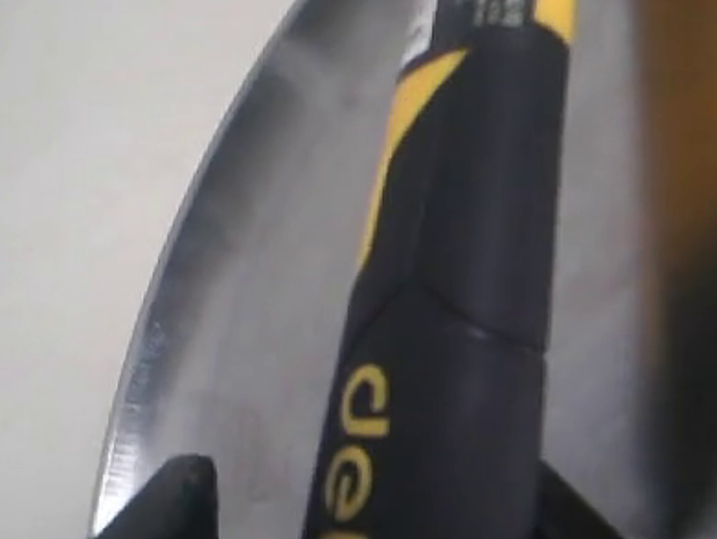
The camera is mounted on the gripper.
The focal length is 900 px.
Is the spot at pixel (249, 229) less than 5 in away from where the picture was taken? no
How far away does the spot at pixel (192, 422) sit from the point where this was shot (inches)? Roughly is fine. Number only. 8
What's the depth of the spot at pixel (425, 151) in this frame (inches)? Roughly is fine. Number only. 4
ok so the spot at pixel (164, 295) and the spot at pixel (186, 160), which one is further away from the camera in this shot spot at pixel (186, 160)
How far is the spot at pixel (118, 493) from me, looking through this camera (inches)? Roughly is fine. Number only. 8
